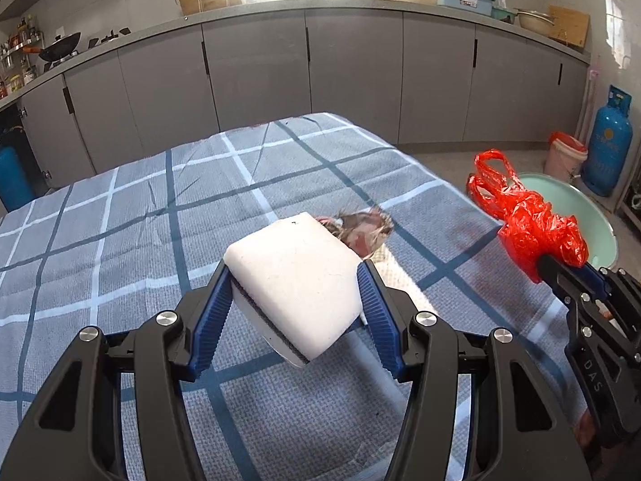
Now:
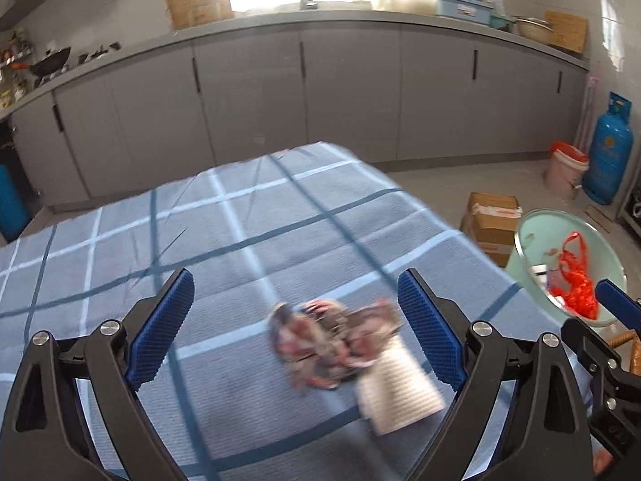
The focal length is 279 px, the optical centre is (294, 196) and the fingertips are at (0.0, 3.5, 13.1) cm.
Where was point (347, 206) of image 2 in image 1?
[347, 159]
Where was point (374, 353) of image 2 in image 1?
[369, 250]
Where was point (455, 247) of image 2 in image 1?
[444, 192]
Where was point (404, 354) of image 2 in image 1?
[395, 258]
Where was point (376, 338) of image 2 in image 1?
[370, 237]
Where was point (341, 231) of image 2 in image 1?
[341, 177]
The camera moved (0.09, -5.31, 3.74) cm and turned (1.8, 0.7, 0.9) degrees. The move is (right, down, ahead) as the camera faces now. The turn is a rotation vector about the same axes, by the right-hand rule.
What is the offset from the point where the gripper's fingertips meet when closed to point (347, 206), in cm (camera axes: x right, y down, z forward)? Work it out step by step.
Match in image 1: (347, 159)
Lens distortion: small
Without the rotation = (347, 159) rotated by (-1.8, -0.7, -0.9) degrees = (343, 167)
Parallax in y = 167 - 206 = -39 px
Pixels from centre = 167 - 196 = -29 px
Depth = (focal length · move down - pixels from centre · move ahead) / parallax = (279 · (-5.31) - (-29) · 3.74) / (-39) = (-1481.49 - (-108.46)) / (-39) = -1373.03 / (-39) = 35.2 cm
Right of the camera = (x - centre x) · depth / focal length = (347 - 294) · 35.2 / 279 = 6.7 cm
Down from the camera = (y - centre y) · depth / focal length = (206 - 196) · 35.2 / 279 = 1.3 cm
From the fingertips = (right, down, depth) - fingertips = (6.7, 1.3, 35.2) - (0.0, 3.5, 13.1) = (6.7, -2.2, 22.1) cm
Between the fingers? no
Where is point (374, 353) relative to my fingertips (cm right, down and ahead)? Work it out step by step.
Match in image 1: (369, 250)
Lens distortion: too large to triangulate
Depth by eye ≈ 14.9 cm
Right of the camera ≈ 5.0 cm
Down from the camera ≈ 9.8 cm
From the fingertips = (right, down, depth) - fingertips = (5.0, 9.8, 14.9) - (0.0, 3.5, 13.1) = (5.0, 6.3, 1.8) cm
Between the fingers? no
